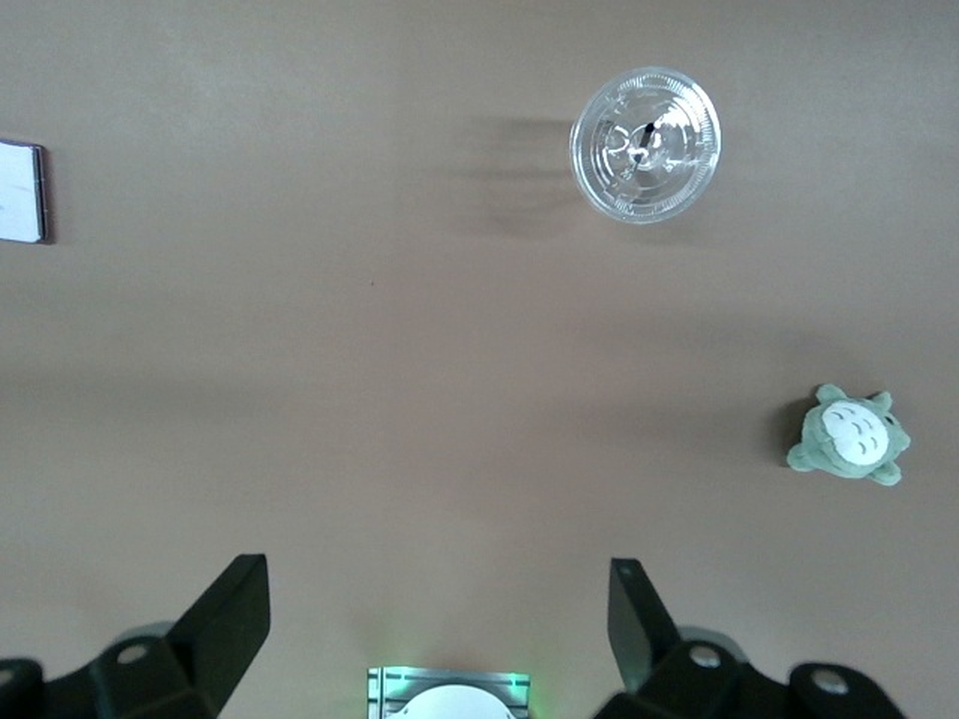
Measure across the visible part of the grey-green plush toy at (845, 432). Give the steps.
Physical size ≈ 10.9 cm
Edge pixels: (803, 425), (909, 443)
Size in the image = √((909 - 803)² + (443 - 425)²) = 108 px
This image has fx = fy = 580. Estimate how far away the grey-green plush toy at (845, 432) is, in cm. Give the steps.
Depth = focal length · physical size / size in the image = 580 · 10.9 / 108 = 58.5 cm
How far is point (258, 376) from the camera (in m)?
0.58
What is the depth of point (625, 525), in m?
0.63
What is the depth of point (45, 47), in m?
0.49
